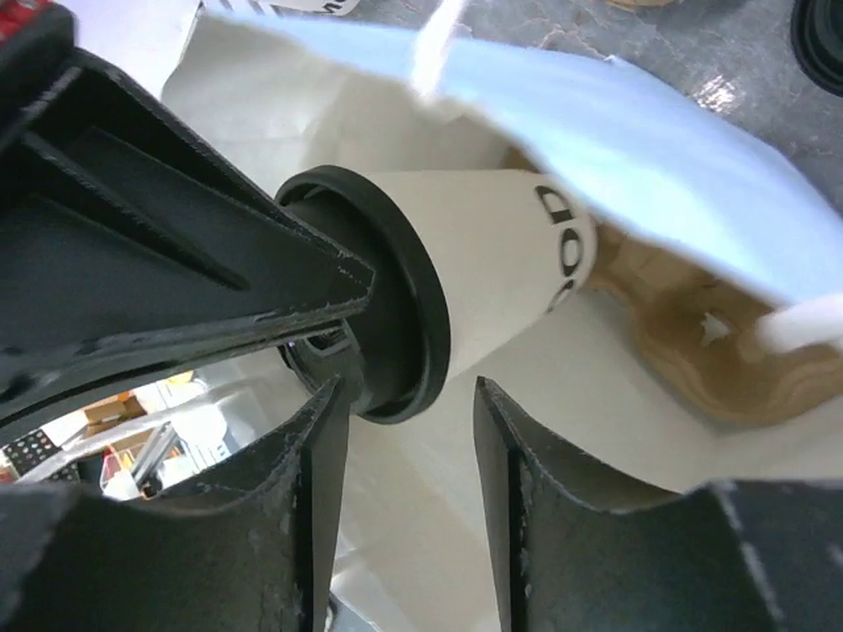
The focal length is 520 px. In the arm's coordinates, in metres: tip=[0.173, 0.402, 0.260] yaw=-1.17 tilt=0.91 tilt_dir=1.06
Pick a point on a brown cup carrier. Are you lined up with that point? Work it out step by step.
Brown cup carrier: pixel (694, 321)
Where the gripper would land if lowered straight down: (430, 381)
Gap right in the picture ≈ 0.036 m
Gap up in the picture ≈ -0.012 m, after correcting for the viewing angle (in raw pixels, the point is above the landing spot)
Picture right, in the arm's axes = (cos(yaw), sin(yaw)) = (cos(-1.17), sin(-1.17)) = (0.390, -0.921)
Picture up, in the arm's axes = (-sin(yaw), cos(yaw)) = (0.921, 0.390)
Move = gap right · picture right + gap up · picture up = 0.036 · (0.390, -0.921) + (-0.012) · (0.921, 0.390) = (0.003, -0.038) m
Target = tip + move = (0.173, 0.402) + (0.003, -0.038) = (0.176, 0.364) m
Length of the move = √(0.003² + (-0.038)²) = 0.038 m
Lined up (within 0.02 m)? 0.038 ≥ 0.02, so no
